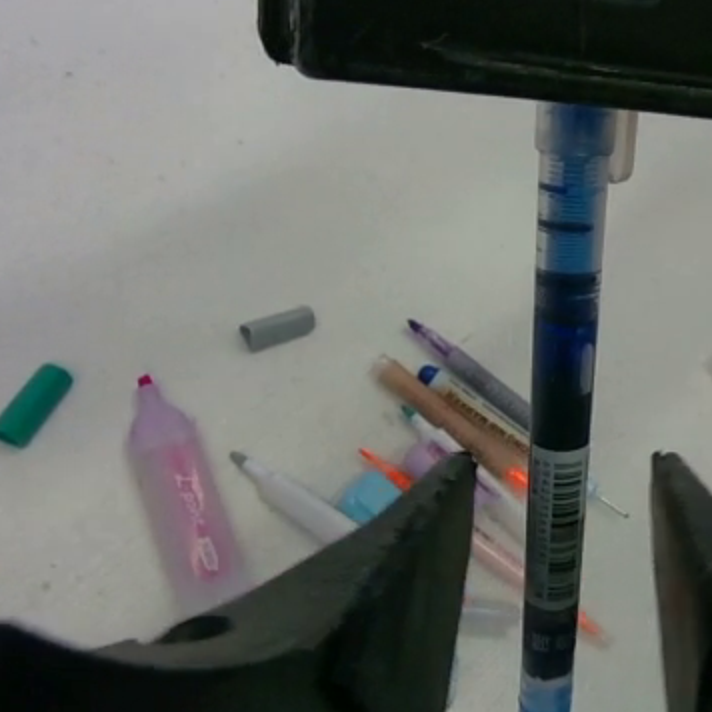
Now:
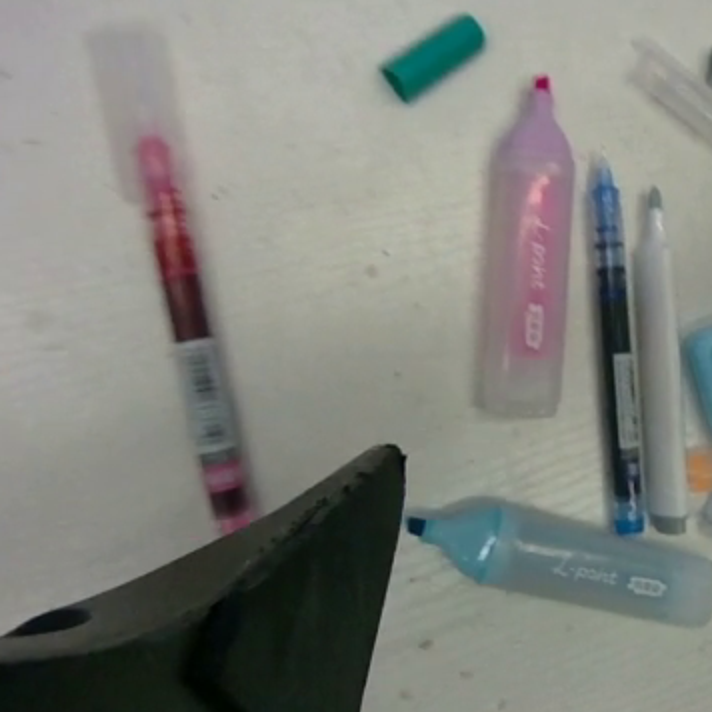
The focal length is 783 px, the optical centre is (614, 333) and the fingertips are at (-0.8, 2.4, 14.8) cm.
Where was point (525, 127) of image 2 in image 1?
[142, 416]
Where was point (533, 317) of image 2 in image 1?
[204, 547]
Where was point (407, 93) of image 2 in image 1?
[18, 439]
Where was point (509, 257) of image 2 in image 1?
[168, 514]
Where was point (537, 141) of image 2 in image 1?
[155, 421]
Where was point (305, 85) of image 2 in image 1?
out of view
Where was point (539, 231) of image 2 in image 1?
[182, 483]
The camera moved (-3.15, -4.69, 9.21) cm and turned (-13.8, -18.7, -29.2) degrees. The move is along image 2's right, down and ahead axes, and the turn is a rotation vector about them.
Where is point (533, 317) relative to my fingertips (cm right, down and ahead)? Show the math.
Match in image 1: (204, 547)
Lens distortion: small
Corrected for the turn = (204, 547) rotated by (13.8, 18.7, 29.2) degrees = (484, 208)
Parallax in y = 208 - 317 = -109 px
Pixels from centre = 208 - 333 = -125 px
Depth = (focal length · move down - pixels from centre · move ahead) / parallax = (783 · (-4.69) - (-125) · 9.21) / (-109) = (-3672.27 - (-1151.25)) / (-109) = -2521.02 / (-109) = 23.1 cm
Right of the camera = (x - centre x) · depth / focal length = (533 - 614) · 23.1 / 783 = -2.4 cm
Down from the camera = (y - centre y) · depth / focal length = (317 - 333) · 23.1 / 783 = -0.5 cm
From the fingertips = (right, down, depth) - fingertips = (-2.4, -0.5, 23.1) - (-0.8, 2.4, 14.8) = (-1.6, -2.9, 8.3) cm
Between the fingers? no
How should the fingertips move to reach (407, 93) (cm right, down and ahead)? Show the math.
Match in image 1: (18, 439)
Lens distortion: small
Corrected for the turn = (18, 439) rotated by (13.8, 18.7, 29.2) degrees = (394, 47)
Parallax in y = 47 - 93 = -46 px
Pixels from centre = 47 - 333 = -286 px
Depth = (focal length · move down - pixels from centre · move ahead) / parallax = (783 · (-4.69) - (-286) · 9.21) / (-46) = (-3672.27 - (-2634.06)) / (-46) = -1038.21 / (-46) = 22.6 cm
Right of the camera = (x - centre x) · depth / focal length = (407 - 614) · 22.6 / 783 = -6.0 cm
Down from the camera = (y - centre y) · depth / focal length = (93 - 333) · 22.6 / 783 = -6.9 cm
From the fingertips = (right, down, depth) - fingertips = (-6.0, -6.9, 22.6) - (-0.8, 2.4, 14.8) = (-5.2, -9.3, 7.8) cm
Between the fingers? no
